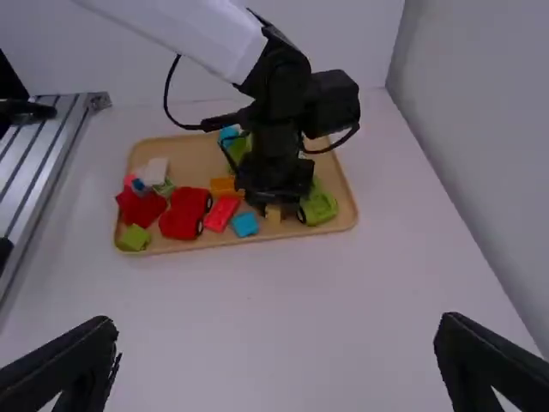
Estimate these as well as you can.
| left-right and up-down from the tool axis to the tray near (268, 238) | Left 1.4 cm and down 18.7 cm |
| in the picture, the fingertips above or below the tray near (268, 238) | Below |
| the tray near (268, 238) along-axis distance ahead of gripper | 36.8 cm |
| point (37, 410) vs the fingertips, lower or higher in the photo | Lower |
